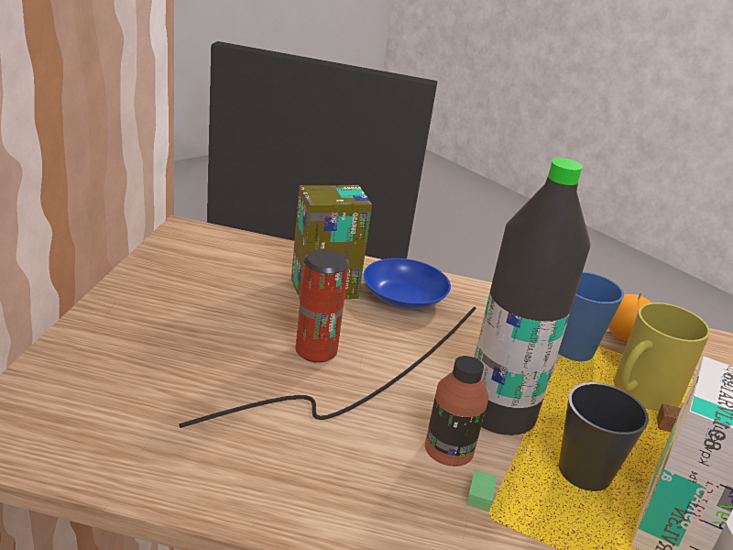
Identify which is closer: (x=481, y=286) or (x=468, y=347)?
(x=468, y=347)

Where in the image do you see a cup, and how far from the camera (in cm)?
[594, 445], 75.6 cm

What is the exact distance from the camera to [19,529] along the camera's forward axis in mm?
952

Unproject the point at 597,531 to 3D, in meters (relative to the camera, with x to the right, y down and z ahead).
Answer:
(0.229, 0.253, 0.747)

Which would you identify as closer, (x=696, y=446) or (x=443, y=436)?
(x=696, y=446)

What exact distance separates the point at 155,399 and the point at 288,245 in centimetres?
41.0

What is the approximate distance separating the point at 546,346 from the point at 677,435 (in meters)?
0.166

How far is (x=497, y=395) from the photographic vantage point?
32.77 inches

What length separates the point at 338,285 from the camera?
2.875 ft

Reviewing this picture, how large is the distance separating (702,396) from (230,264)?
2.213 feet

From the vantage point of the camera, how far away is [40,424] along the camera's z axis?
778 mm

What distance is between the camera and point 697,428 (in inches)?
25.73

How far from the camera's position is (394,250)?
9.337 ft

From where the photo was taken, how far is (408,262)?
3.706 ft

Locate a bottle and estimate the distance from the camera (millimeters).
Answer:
(457, 413), 767 millimeters

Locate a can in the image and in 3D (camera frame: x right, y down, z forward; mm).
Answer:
(321, 305), at (-53, 36, 883)

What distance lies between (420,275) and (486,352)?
31.5 cm

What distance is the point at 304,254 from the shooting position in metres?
1.009

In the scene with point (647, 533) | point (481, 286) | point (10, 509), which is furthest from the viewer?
point (481, 286)

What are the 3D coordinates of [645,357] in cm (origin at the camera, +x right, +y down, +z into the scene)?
(33.5, 10.0, 90.8)
